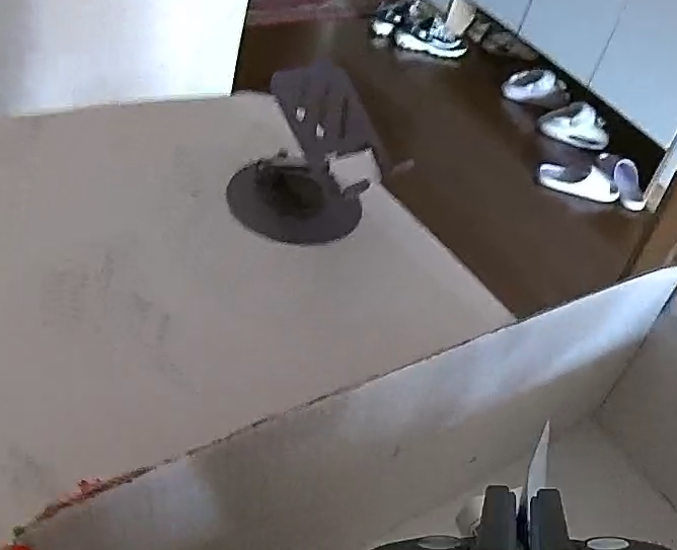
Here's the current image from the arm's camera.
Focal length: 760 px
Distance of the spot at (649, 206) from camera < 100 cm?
No
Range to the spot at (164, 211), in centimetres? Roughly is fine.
43 cm
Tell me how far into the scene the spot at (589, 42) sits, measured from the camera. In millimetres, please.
2083 mm
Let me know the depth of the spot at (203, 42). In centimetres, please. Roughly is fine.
125 cm
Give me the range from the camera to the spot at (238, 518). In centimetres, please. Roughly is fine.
22 cm
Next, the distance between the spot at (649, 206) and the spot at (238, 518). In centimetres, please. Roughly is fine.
201 cm
